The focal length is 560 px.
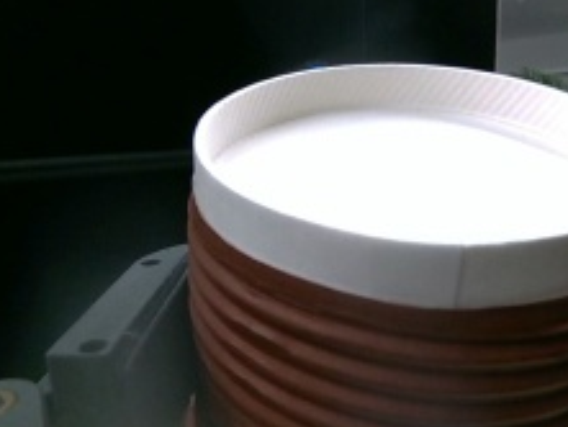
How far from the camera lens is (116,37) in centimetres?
131.0

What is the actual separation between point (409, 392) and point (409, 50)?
156.4cm

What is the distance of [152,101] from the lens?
137.4 cm

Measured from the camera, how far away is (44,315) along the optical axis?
1.300 meters

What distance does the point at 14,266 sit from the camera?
4.107 feet

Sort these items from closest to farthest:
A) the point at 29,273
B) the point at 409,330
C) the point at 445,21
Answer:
the point at 409,330, the point at 29,273, the point at 445,21

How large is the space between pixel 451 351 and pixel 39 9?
1.343m

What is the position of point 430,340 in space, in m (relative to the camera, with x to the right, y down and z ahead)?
(0.016, 0.014, 0.058)

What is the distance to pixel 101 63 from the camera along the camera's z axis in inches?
51.20

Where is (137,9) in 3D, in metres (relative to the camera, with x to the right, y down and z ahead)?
(-0.323, -0.457, 1.321)

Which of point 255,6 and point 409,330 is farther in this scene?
point 255,6

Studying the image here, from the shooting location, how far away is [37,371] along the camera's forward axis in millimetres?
1312

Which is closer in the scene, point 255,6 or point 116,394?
point 116,394

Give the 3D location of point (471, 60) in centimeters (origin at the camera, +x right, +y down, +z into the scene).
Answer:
(47.0, -38.2, 137.0)

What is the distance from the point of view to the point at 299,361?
0.204 ft

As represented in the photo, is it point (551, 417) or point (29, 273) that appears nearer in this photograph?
point (551, 417)

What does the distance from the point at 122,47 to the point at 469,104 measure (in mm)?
1328

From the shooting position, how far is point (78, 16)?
1.262 m

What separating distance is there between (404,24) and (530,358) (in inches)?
62.59

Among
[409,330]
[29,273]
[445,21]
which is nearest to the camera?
[409,330]

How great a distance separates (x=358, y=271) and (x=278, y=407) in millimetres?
20

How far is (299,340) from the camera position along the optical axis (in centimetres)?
6.2

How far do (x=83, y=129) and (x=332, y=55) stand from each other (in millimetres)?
716
